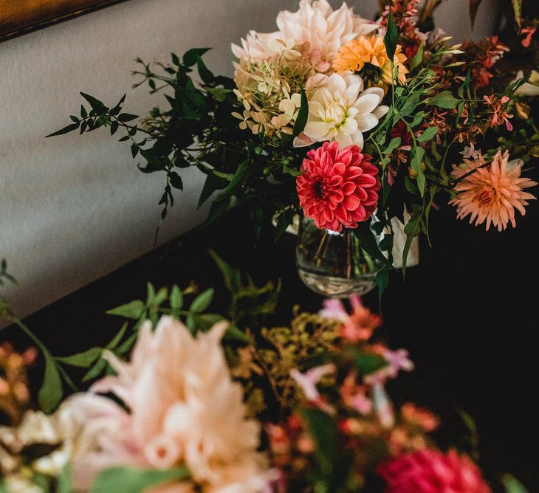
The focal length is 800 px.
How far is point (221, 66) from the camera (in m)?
1.09
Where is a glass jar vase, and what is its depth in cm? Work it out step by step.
Pixel: (334, 261)
Endpoints: (297, 238), (373, 288)
Apparent size = sqrt((373 - 297)^2 + (288 - 238)^2) = 91 px
True size: about 11.3 cm
Distance from the camera = focal length * true size / apparent size = 800 * 11.3 / 91 = 99.3 cm
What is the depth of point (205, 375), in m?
0.56
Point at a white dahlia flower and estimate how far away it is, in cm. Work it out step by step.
Pixel: (342, 111)
Endpoints: (294, 142), (380, 88)
Apparent size = sqrt((380 - 294)^2 + (142 - 88)^2) = 102 px
True size: about 10.2 cm
Distance from the camera = focal length * true size / apparent size = 800 * 10.2 / 102 = 80.0 cm
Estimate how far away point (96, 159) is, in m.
0.99
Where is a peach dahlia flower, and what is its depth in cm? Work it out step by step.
Pixel: (173, 414)
Endpoints: (100, 380), (263, 461)
Apparent size = sqrt((263 - 100)^2 + (461 - 380)^2) = 182 px
True size: about 12.4 cm
Distance from the camera = focal length * true size / apparent size = 800 * 12.4 / 182 = 54.5 cm
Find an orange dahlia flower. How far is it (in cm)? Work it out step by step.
Pixel: (491, 190)
Endpoints: (455, 187), (534, 197)
Apparent size = sqrt((534 - 455)^2 + (197 - 187)^2) = 80 px
True size: about 8.4 cm
Distance from the camera = focal length * true size / apparent size = 800 * 8.4 / 80 = 84.0 cm
